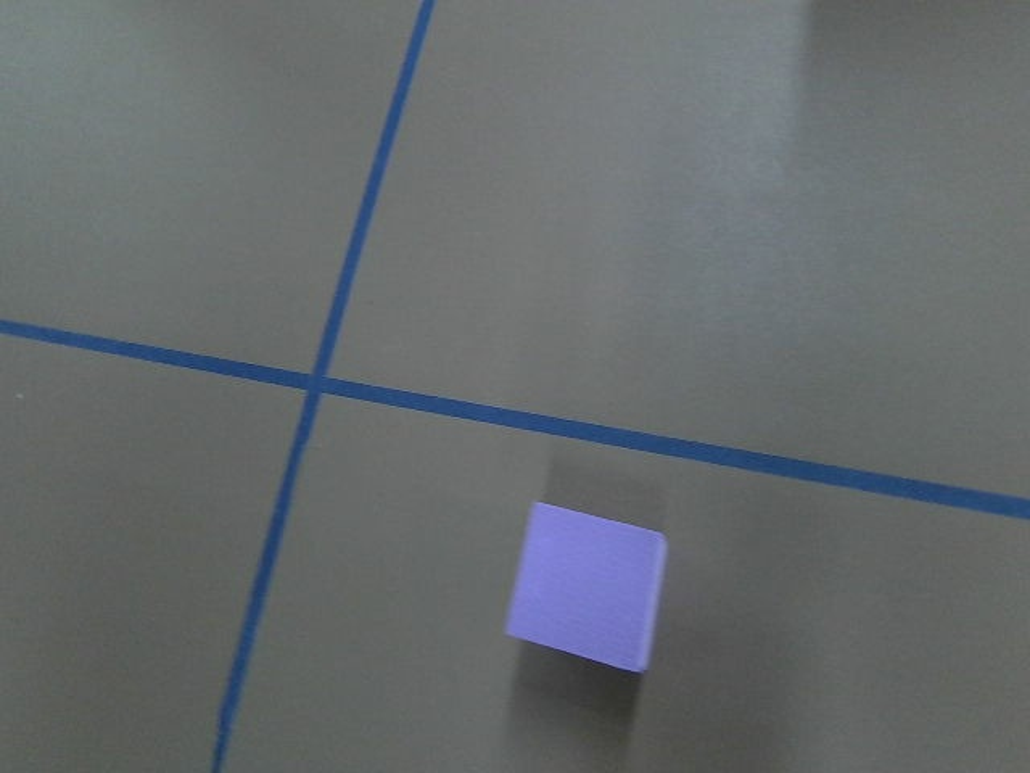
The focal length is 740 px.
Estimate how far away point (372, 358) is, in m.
0.456
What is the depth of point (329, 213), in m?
0.493
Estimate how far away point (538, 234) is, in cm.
45.7
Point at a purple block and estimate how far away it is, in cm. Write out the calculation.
Position in the image: (588, 583)
Edges: (519, 570), (657, 604)
Size in pixels = sqrt((657 - 519)^2 + (604 - 570)^2) = 142 px
Physical size ≈ 6.3 cm
Distance from the camera = focal length * physical size / size in pixels = 740 * 6.3 / 142 = 32.8 cm
